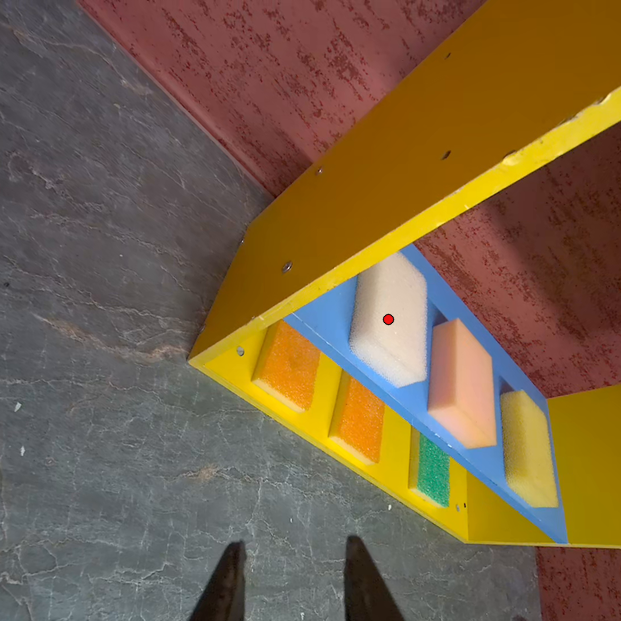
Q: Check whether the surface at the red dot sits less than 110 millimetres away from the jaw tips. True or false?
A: false
